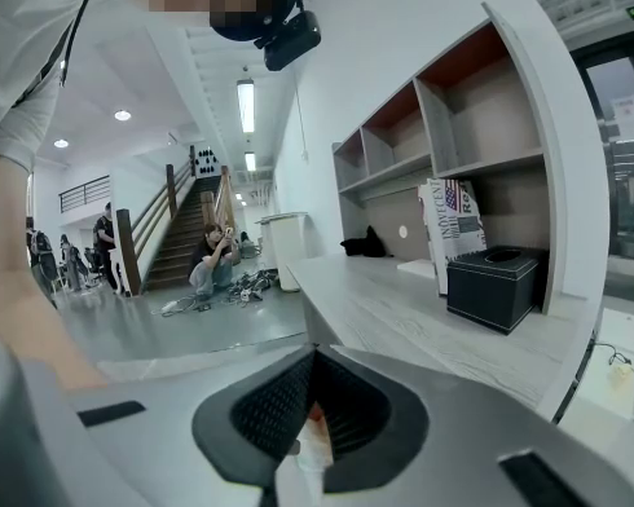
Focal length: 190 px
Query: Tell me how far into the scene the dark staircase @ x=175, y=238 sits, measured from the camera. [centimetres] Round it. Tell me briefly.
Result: The dark staircase @ x=175, y=238 lies at roughly 345 cm from the camera.
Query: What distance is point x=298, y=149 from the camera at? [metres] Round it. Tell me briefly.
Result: Measured from the camera, point x=298, y=149 is 2.16 m away.
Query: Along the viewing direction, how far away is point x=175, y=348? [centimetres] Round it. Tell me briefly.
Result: Looking through the camera, point x=175, y=348 is about 105 cm away.
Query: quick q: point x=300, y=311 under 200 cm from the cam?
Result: yes
